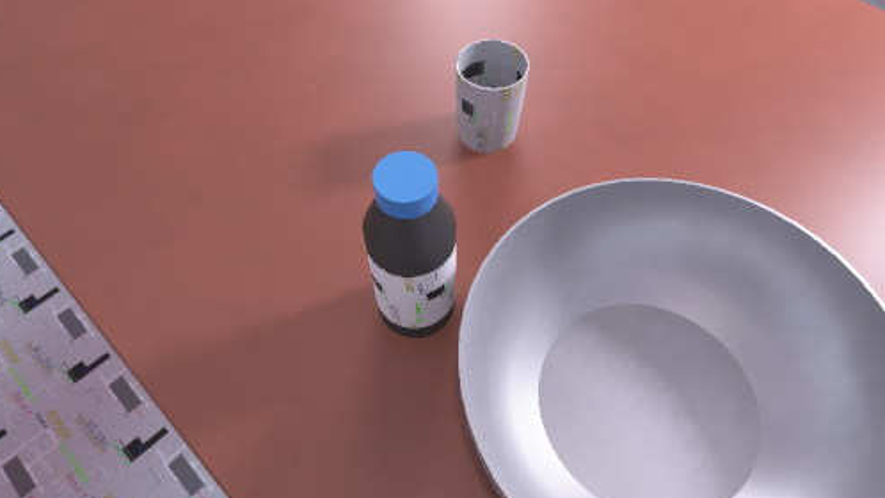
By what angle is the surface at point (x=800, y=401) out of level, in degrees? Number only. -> 38
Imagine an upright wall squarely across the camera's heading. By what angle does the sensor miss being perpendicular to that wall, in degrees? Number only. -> 32
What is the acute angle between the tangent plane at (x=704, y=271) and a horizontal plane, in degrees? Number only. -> 41
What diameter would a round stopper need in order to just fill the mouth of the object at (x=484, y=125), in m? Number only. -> 0.047
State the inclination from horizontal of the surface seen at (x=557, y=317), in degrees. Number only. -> 30
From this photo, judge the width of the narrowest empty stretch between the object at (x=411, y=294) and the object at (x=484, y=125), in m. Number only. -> 0.106
